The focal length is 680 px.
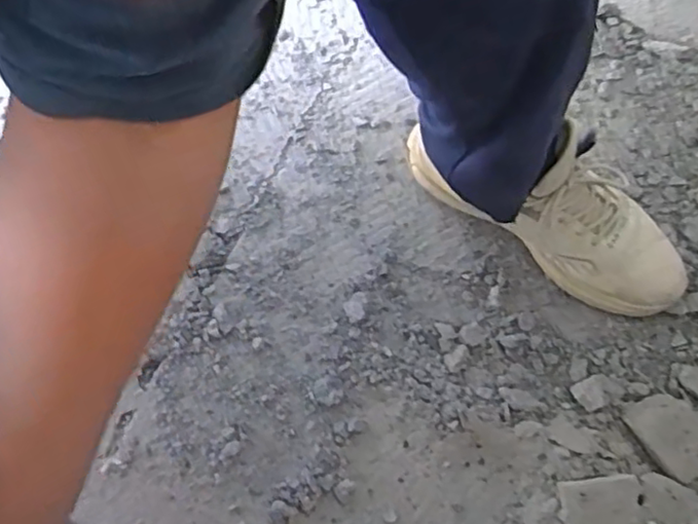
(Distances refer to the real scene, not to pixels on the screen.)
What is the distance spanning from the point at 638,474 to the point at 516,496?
102 millimetres

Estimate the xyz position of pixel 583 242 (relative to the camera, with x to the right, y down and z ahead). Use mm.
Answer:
(208, -17, 602)

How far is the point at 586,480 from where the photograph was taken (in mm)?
565

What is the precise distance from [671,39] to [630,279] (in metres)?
0.315

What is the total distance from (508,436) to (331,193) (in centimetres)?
28.6

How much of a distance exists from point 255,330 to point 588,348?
0.309m

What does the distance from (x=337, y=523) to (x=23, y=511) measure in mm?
316

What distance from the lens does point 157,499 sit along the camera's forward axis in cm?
56.9

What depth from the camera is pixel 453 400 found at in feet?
1.962

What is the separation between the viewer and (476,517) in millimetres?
574

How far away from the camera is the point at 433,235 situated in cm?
66.7

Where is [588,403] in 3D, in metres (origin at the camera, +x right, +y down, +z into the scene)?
(0.211, 0.124, 0.595)

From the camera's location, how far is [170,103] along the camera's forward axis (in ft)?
0.857

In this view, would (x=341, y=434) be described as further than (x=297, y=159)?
No

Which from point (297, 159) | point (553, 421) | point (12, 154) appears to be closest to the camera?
point (12, 154)

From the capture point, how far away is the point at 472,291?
645mm

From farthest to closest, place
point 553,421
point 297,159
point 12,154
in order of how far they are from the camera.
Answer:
1. point 297,159
2. point 553,421
3. point 12,154

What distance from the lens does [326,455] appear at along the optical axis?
58.7 cm

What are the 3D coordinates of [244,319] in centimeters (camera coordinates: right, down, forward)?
(-9.8, 5.3, 62.8)

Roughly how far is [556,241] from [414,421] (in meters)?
0.203

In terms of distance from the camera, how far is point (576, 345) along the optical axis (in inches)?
24.73

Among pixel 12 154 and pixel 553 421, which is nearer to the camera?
pixel 12 154

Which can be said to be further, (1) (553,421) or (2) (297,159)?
(2) (297,159)
